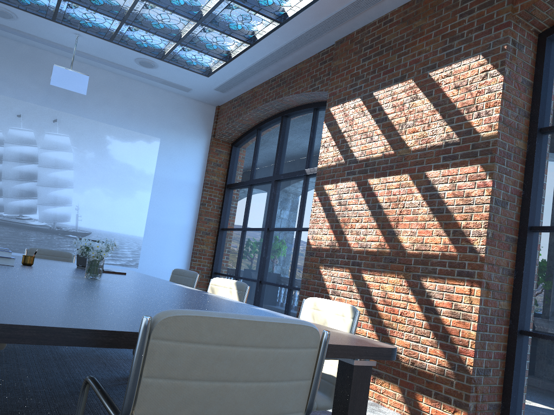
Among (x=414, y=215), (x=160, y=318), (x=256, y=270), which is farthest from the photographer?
(x=256, y=270)

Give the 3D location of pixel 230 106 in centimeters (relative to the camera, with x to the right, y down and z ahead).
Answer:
(-83, -216, 863)

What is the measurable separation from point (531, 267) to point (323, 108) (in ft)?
12.6

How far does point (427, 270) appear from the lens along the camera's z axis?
4134 millimetres

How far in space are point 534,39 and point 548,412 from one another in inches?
118

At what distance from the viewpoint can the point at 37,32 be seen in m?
7.04

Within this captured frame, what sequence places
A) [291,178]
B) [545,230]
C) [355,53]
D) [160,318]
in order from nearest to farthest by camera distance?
[160,318] < [545,230] < [355,53] < [291,178]

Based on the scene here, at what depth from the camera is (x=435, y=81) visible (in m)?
4.43

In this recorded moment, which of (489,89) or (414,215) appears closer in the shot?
(489,89)

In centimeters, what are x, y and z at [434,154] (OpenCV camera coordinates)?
(141, -65, 429)

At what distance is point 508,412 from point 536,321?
74 centimetres

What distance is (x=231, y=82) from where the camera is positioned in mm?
7847

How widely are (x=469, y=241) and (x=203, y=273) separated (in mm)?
5925

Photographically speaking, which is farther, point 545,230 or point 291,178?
point 291,178

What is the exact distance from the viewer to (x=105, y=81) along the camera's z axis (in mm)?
8144

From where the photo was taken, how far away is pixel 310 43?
6149mm

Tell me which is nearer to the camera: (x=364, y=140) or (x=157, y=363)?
(x=157, y=363)

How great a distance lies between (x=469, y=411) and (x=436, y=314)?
0.77 metres

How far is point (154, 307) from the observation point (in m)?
2.15

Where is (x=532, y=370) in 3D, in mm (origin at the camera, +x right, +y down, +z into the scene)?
(1968, 1115, 3699)

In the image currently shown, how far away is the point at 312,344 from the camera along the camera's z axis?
4.50ft

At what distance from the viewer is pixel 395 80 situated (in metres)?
4.91

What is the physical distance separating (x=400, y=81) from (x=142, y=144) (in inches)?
201
